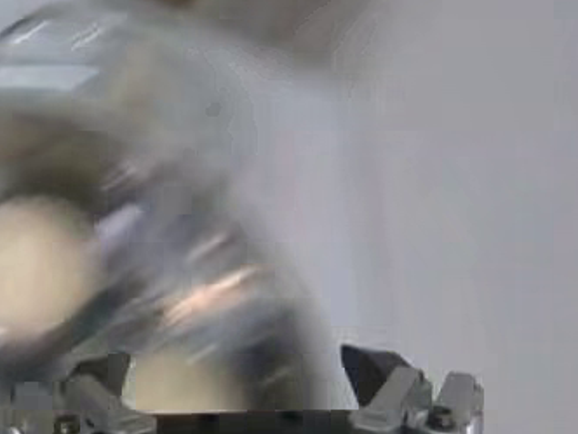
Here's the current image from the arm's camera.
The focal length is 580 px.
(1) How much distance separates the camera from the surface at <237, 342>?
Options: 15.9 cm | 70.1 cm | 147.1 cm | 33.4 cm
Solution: 33.4 cm
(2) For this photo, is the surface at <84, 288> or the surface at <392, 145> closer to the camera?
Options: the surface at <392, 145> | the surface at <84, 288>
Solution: the surface at <84, 288>
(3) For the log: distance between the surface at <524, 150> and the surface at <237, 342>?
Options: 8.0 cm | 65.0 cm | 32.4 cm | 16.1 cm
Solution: 32.4 cm
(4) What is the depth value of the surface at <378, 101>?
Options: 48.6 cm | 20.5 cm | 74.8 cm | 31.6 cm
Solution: 74.8 cm
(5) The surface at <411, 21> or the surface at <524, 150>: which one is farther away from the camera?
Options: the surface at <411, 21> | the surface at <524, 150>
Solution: the surface at <411, 21>
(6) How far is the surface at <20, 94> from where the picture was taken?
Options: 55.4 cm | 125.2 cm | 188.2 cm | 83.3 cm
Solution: 55.4 cm
